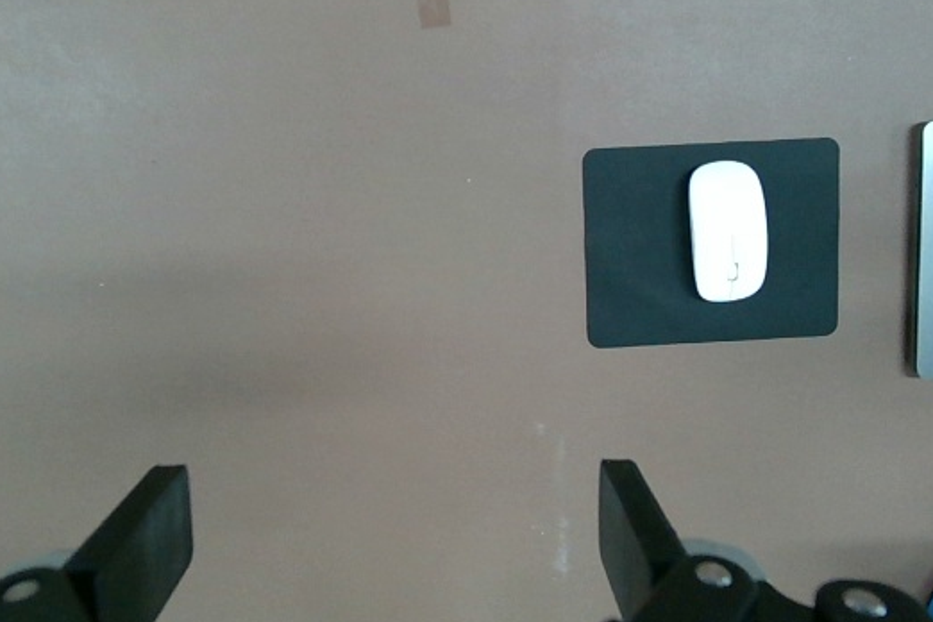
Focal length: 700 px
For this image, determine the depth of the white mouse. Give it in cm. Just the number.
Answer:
53.6
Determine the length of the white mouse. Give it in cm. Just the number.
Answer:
10.8
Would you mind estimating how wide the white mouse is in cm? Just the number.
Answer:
5.7
